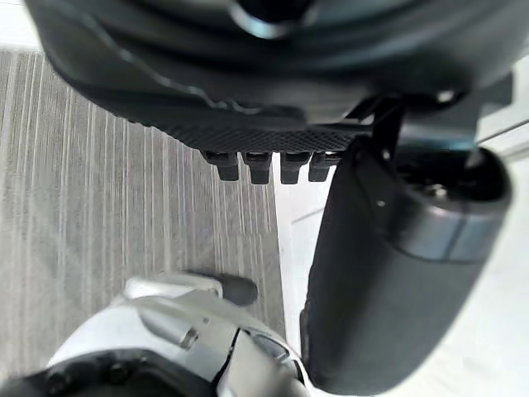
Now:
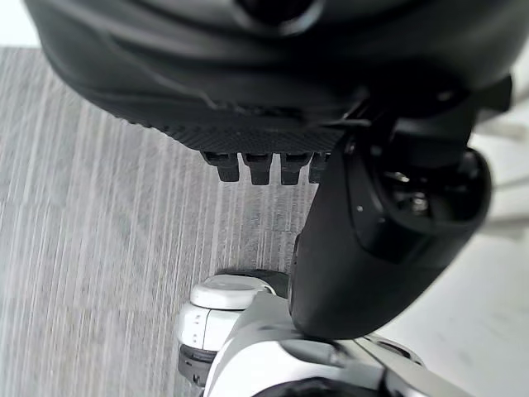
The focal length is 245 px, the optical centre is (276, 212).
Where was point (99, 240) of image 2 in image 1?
[14, 274]
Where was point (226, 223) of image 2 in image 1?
[178, 234]
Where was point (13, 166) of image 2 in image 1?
out of view
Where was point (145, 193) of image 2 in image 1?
[72, 212]
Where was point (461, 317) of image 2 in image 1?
hidden
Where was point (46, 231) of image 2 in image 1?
out of view
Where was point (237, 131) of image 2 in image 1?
on the gripper
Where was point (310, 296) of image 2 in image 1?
on the gripper
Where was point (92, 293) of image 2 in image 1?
[11, 341]
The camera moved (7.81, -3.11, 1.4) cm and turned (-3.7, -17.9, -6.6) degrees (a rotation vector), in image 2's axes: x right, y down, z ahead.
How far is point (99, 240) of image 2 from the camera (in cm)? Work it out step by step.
Match in image 1: (14, 274)
Lens distortion: too large to triangulate
Depth ~ 59.5 cm
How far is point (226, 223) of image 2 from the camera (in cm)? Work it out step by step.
Match in image 1: (178, 234)
Lens distortion: small
Corrected for the turn = (178, 234) rotated by (3.7, 17.9, 6.6) degrees = (258, 211)
Parallax in x = 258 - 226 = 32 px
Pixels from centre = 258 - 276 = -18 px
Depth = (focal length * move right - pixels from centre * move ahead) / parallax = (245 * 7.81 - (-18) * 1.4) / 32 = (1913.45 - (-25.2)) / 32 = 1938.65 / 32 = 60.6 cm
